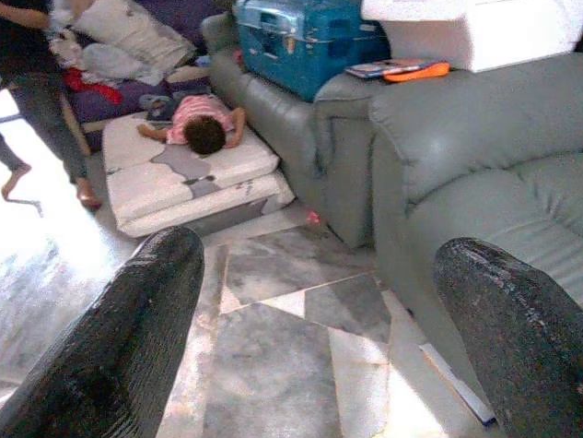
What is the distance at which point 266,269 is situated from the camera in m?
1.216

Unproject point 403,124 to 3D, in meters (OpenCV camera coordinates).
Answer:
(0.217, -0.183, 0.718)

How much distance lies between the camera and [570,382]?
2.38 inches

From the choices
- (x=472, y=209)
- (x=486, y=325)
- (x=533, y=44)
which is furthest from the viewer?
(x=533, y=44)

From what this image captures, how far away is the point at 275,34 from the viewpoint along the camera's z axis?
45.67 inches

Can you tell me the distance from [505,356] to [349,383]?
90.9cm

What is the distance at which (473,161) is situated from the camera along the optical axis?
2.387ft

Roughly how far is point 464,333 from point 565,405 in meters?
0.027

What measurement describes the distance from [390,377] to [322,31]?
0.889m

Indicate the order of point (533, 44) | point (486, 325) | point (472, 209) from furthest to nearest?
point (533, 44), point (472, 209), point (486, 325)

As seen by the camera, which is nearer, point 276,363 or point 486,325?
point 486,325

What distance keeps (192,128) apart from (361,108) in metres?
0.775

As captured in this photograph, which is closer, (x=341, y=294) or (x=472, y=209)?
(x=472, y=209)

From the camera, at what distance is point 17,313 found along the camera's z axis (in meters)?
1.159

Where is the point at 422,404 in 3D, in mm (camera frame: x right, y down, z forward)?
(297, 421, 843)

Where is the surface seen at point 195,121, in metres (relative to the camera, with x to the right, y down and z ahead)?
(-0.360, -0.366, 1.404)

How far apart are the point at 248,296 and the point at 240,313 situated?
6.3 cm

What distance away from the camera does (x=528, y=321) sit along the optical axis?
0.215ft

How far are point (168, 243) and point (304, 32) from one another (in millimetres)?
1050

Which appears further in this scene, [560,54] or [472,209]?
[560,54]

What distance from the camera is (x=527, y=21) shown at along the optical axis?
78.0 cm

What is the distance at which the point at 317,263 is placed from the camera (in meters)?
1.216

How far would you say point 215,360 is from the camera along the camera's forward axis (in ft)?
3.208
